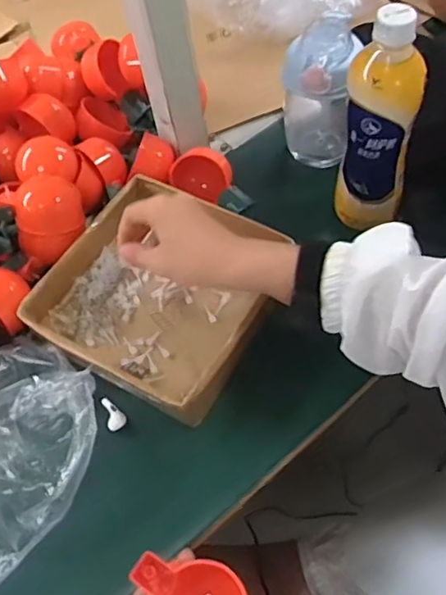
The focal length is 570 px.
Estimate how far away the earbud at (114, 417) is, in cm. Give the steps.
Edges: (106, 397), (115, 432)
Actual span: about 3.2 cm
Span in the image = sqrt((115 - 106)^2 + (432 - 397)^2) = 36 px
Depth = focal length * actual span / span in the image = 570 * 3.2 / 36 = 50.7 cm
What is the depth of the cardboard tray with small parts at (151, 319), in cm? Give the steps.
Edges: (76, 239), (250, 339)
Actual span: about 19.0 cm
Span in the image = sqrt((250 - 76)^2 + (339 - 239)^2) = 201 px
Depth = focal length * actual span / span in the image = 570 * 19.0 / 201 = 53.9 cm
